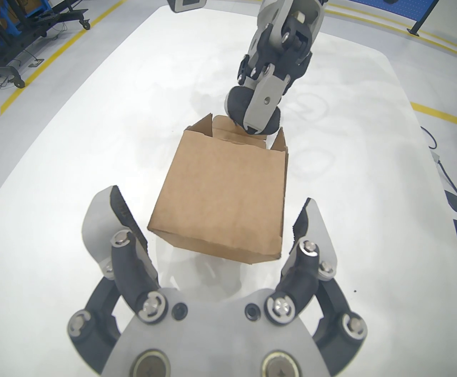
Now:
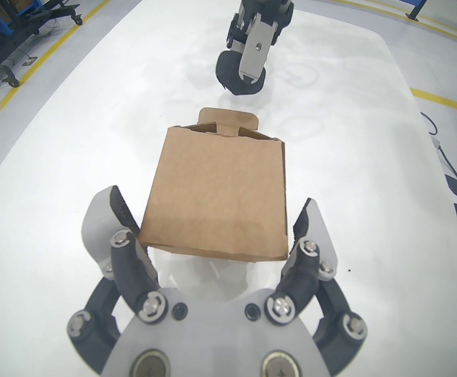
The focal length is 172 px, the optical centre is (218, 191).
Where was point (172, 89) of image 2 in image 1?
[187, 106]
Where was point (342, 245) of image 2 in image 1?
[346, 263]
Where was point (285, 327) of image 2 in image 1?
on the gripper
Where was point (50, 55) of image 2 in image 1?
[57, 58]
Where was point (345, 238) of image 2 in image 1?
[348, 257]
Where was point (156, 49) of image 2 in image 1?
[170, 66]
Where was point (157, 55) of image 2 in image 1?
[172, 72]
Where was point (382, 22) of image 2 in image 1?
[383, 37]
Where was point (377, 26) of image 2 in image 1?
[379, 42]
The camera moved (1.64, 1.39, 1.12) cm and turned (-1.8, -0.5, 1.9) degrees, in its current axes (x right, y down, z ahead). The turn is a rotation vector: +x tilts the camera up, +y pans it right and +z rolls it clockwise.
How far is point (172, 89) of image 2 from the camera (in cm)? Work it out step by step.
Match in image 1: (187, 106)
Lens distortion: small
Corrected for the turn = (187, 106) rotated by (1.8, 0.5, -1.9) degrees = (185, 100)
Parallax in x = 185 - 172 = 13 px
Pixels from centre = 185 - 218 = -33 px
Depth = (focal length * move right - pixels from centre * move ahead) / parallax = (172 * 1.64 - (-33) * 1.12) / 13 = (282.08 - (-36.96)) / 13 = 319.04 / 13 = 24.5 cm
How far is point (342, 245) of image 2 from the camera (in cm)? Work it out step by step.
Match in image 1: (346, 263)
Lens distortion: too large to triangulate
Depth ≈ 17.2 cm
